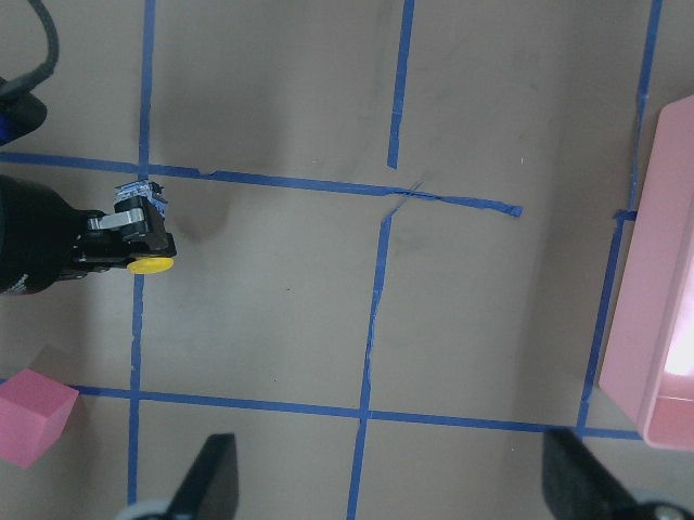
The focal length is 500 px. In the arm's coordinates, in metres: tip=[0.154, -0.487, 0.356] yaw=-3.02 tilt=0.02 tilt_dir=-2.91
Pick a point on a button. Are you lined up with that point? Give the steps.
Button: pixel (151, 264)
Going straight down, the gripper lands at: (355, 283)
Offset right in the picture ≈ -0.172 m
Offset up in the picture ≈ 0.033 m
Picture right, in the arm's axes = (cos(yaw), sin(yaw)) = (cos(-3.02), sin(-3.02)) = (-0.993, -0.121)
Picture up, in the arm's axes = (-sin(yaw), cos(yaw)) = (0.121, -0.993)
Move = offset right × picture right + offset up × picture up = -0.172 × (-0.993, -0.121) + 0.033 × (0.121, -0.993) = (0.175, -0.012) m
Target = tip + move = (0.154, -0.487) + (0.175, -0.012) = (0.329, -0.499) m
Length of the move = √(0.175² + (-0.012)²) = 0.175 m
Lined up (within 0.02 m)? 0.175 ≥ 0.02, so no
